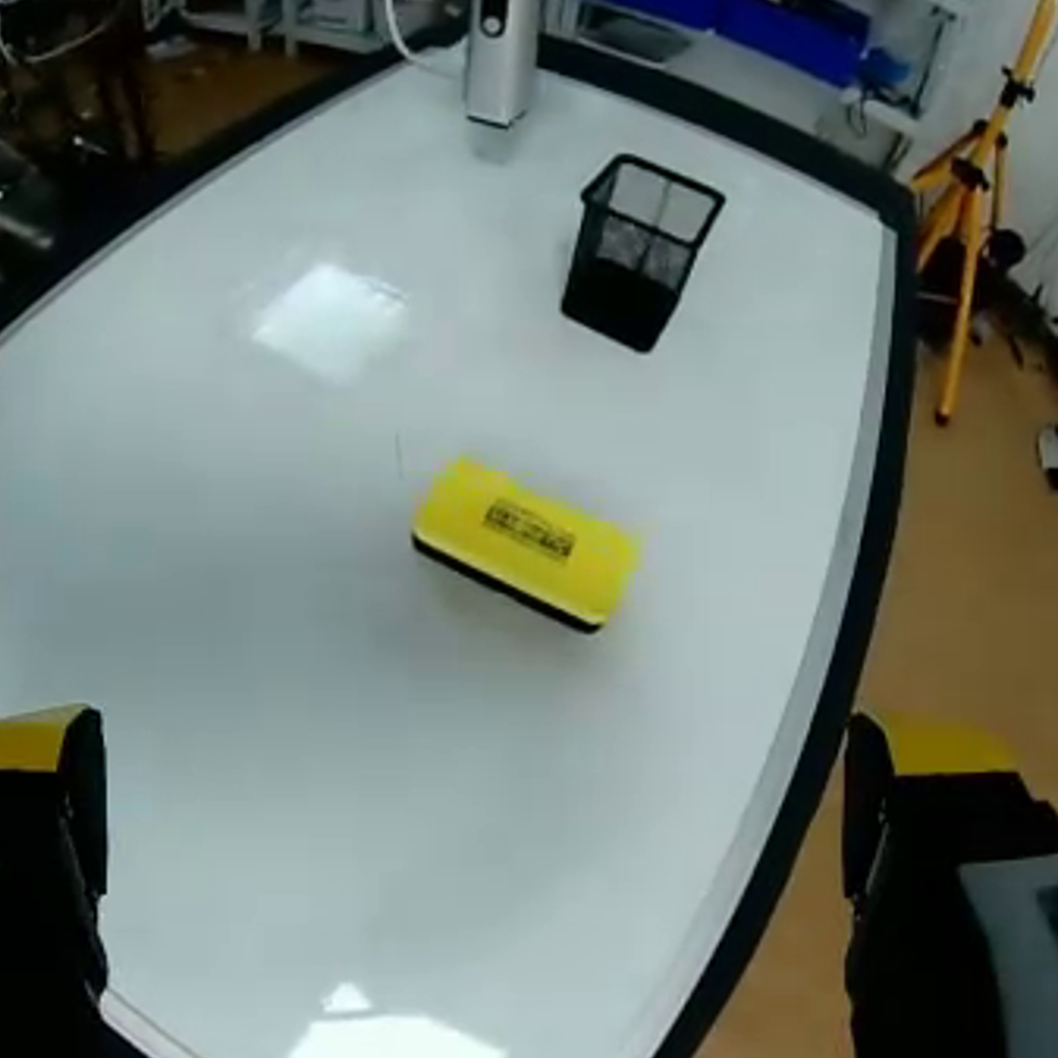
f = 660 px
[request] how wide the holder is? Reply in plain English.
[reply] Somewhere near 7.4 centimetres.
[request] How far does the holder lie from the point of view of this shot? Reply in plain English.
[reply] That's 37.9 centimetres.
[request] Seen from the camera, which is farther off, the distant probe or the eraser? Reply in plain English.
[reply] The distant probe is the more distant one.
